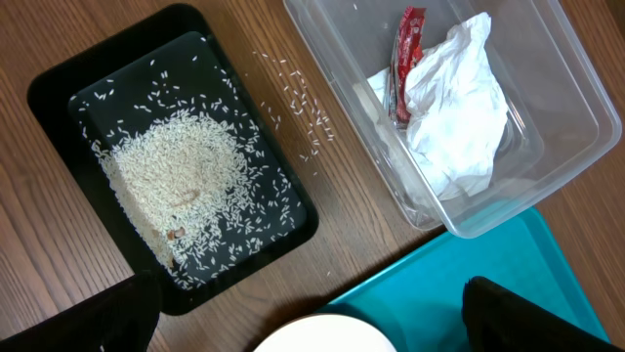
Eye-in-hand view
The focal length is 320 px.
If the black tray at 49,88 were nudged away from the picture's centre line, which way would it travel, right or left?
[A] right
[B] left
B
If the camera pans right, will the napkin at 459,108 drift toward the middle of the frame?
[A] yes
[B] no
A
